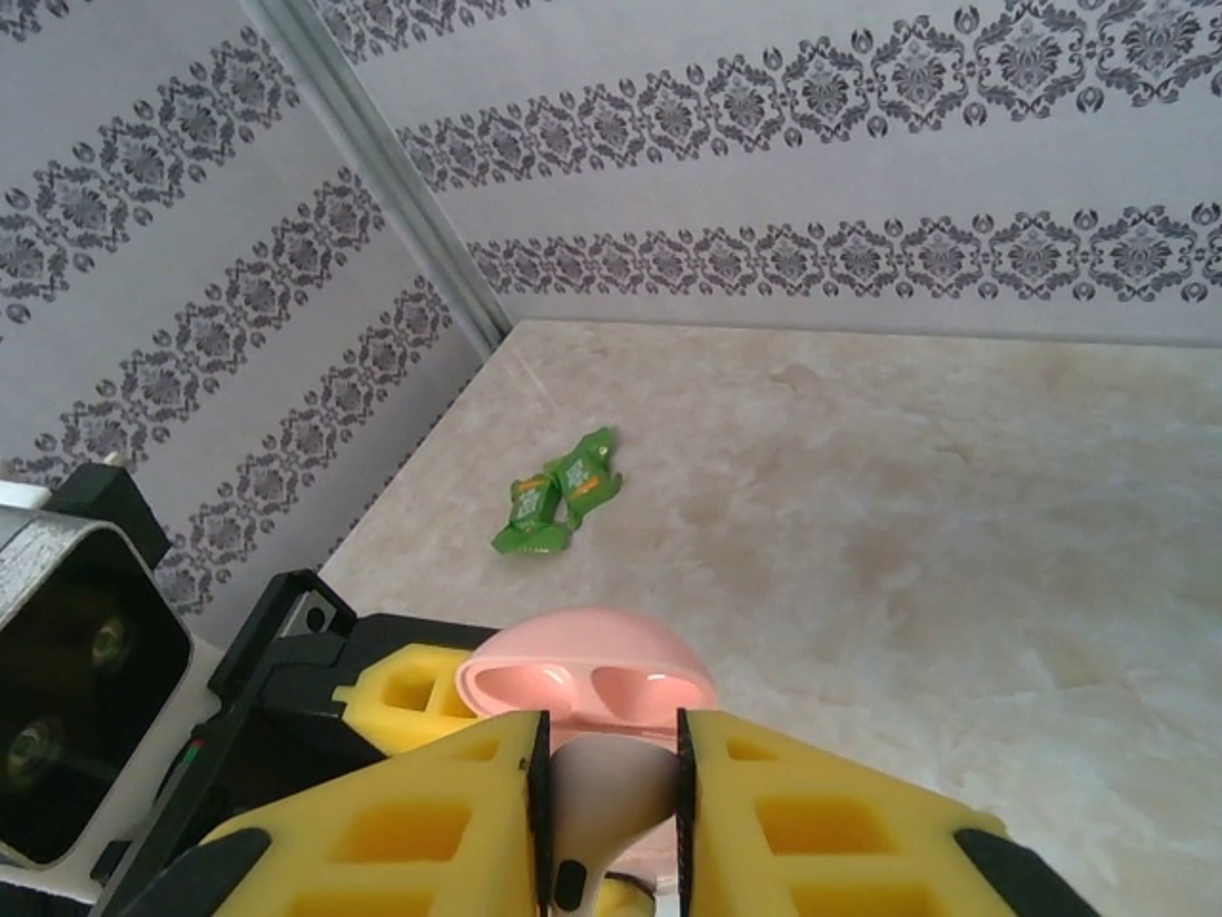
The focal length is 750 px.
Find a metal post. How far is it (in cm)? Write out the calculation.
Pixel: (382, 144)
Endpoints: (363, 179), (404, 151)
Apparent size = √((404 − 363)² + (179 − 151)²) = 50 px
Actual size ≈ 5.0 cm
Depth = focal length × actual size ÷ apparent size = 750 × 5.0 ÷ 50 = 75.0 cm
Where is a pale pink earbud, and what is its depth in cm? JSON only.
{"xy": [579, 826], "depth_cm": 8.7}
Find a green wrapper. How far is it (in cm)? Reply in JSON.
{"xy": [550, 493], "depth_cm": 62.7}
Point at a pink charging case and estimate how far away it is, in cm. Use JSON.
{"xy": [596, 673], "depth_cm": 13.0}
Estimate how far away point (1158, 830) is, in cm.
33.5
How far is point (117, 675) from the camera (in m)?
0.13
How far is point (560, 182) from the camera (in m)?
0.68
